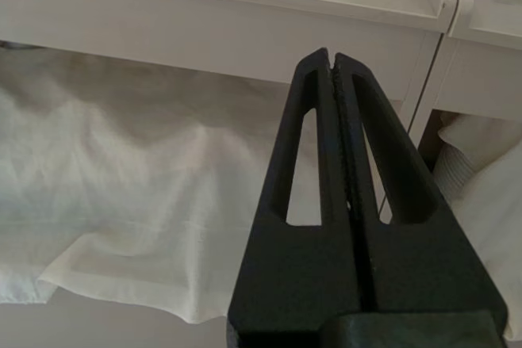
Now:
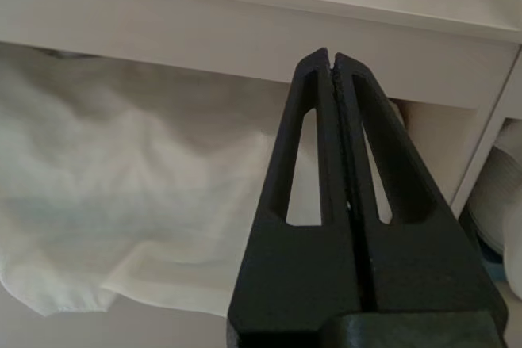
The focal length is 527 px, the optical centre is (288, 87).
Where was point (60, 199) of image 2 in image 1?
[2, 190]
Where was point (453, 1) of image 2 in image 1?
out of view
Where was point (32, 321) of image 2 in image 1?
out of view
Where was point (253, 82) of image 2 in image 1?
[200, 74]
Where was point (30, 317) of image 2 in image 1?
out of view
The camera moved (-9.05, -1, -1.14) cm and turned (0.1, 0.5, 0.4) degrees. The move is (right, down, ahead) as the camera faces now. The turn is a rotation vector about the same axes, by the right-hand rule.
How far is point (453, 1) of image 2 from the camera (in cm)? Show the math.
In image 1: out of view, so can't triangulate
Estimated depth ~ 55.9 cm
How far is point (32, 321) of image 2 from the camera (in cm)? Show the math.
In image 1: out of view, so can't triangulate
Estimated depth ~ 84.8 cm
